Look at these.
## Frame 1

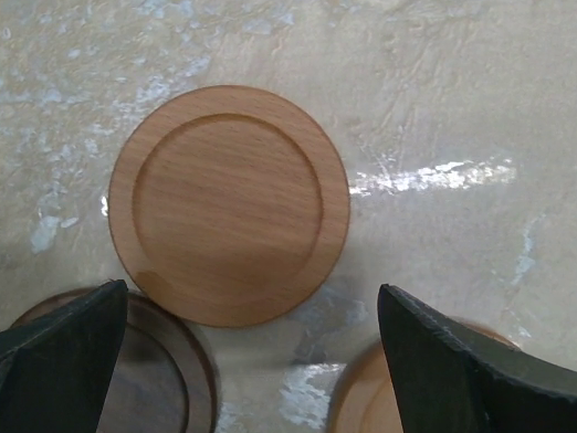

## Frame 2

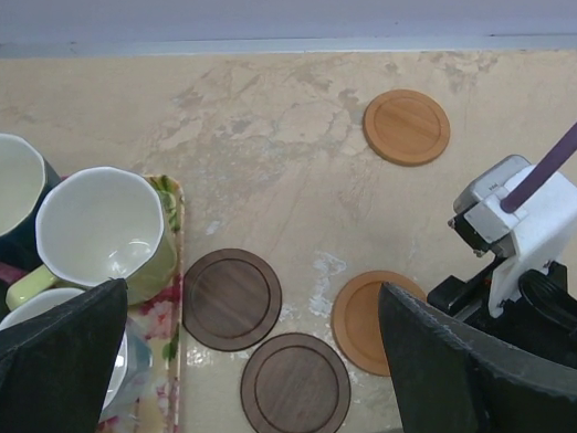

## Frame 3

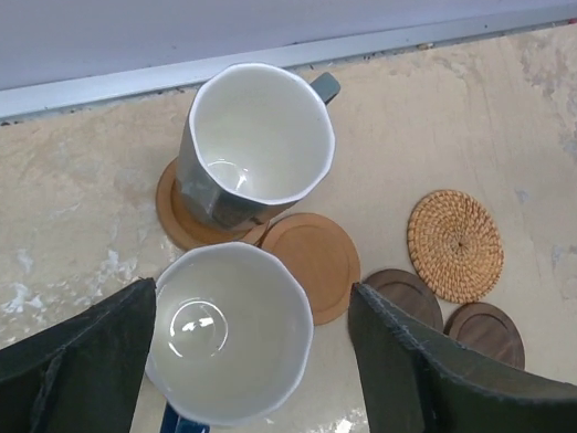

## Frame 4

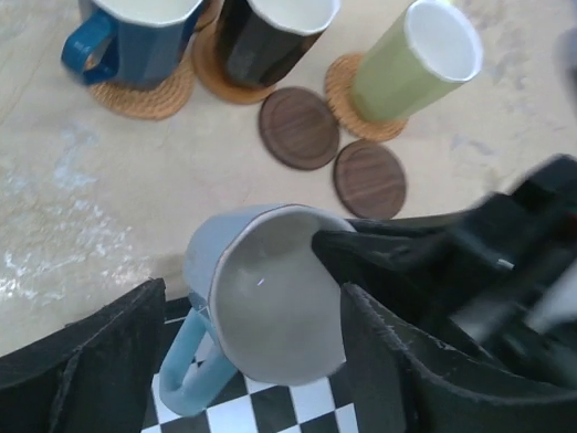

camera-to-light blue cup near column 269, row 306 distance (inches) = 9.6
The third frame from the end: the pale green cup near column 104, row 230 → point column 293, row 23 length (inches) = 12.7
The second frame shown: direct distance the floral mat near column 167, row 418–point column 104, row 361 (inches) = 9.6
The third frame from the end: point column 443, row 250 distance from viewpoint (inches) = 16.0
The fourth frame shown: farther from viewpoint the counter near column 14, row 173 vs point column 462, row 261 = counter near column 14, row 173
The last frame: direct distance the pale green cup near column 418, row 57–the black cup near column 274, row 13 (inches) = 5.0
